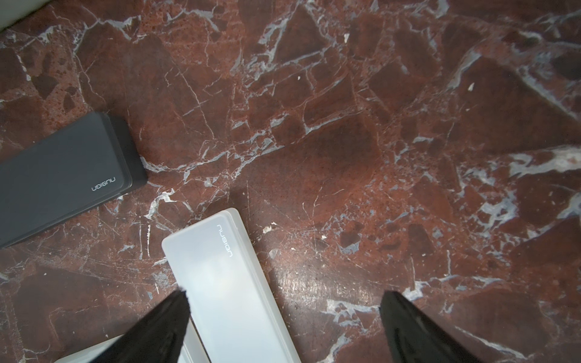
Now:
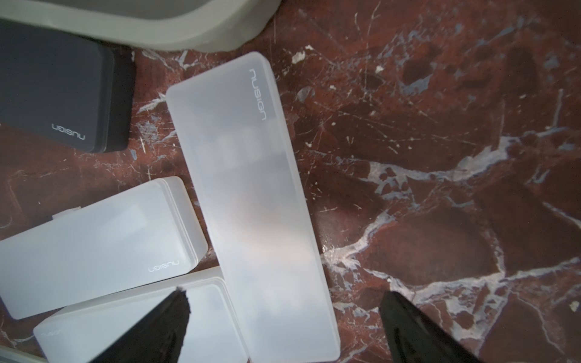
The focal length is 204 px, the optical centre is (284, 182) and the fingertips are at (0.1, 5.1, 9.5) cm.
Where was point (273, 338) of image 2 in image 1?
out of view
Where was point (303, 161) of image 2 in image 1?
[278, 299]
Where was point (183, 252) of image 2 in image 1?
out of view
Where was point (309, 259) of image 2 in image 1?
out of view
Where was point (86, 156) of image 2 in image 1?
[113, 296]
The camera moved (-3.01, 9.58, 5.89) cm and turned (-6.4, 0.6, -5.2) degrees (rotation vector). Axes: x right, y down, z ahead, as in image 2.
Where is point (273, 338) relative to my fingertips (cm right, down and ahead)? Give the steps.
Same point in image 1: out of view, so can't triangulate
Depth ≈ 15.2 cm
Right of the camera ≈ -0.8 cm
Down from the camera ≈ 10.8 cm
From the fingertips = (right, down, depth) − fingertips = (-0.8, 10.8, 15.2) − (0.1, 5.1, 9.5) = (-0.9, 5.7, 5.7) cm
Between the fingers? no
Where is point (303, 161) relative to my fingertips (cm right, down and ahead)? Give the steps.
Same point in image 1: (278, 299)
Lens distortion: small, but non-square pixels can throw off triangulation
Depth ≈ 14.8 cm
Right of the camera = (x − centre x) × depth ÷ focal length = (303 − 284) × 14.8 ÷ 204 = 1.4 cm
Down from the camera = (y − centre y) × depth ÷ focal length = (161 − 182) × 14.8 ÷ 204 = -1.5 cm
From the fingertips = (right, down, depth) − fingertips = (1.4, -1.5, 14.8) − (0.1, 5.1, 9.5) = (1.3, -6.6, 5.3) cm
Between the fingers? no
